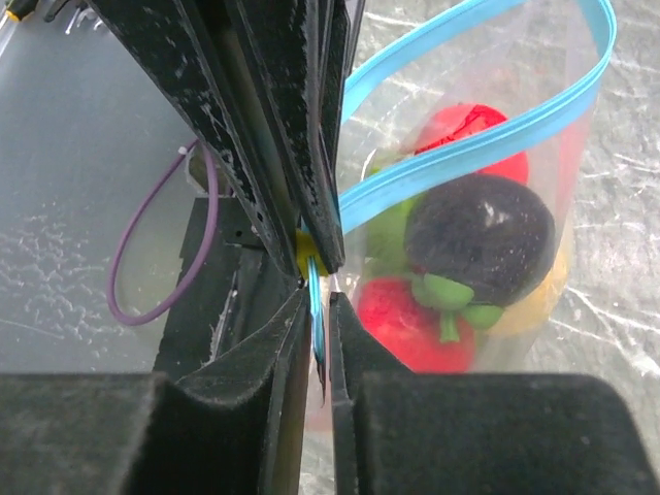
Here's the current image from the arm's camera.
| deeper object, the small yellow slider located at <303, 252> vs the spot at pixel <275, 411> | the small yellow slider located at <303, 252> |
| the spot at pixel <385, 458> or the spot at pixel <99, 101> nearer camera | the spot at pixel <385, 458> |
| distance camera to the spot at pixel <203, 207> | 44 cm |
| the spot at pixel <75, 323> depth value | 43 cm |
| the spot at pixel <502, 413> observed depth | 3 cm |
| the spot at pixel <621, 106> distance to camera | 40 cm |
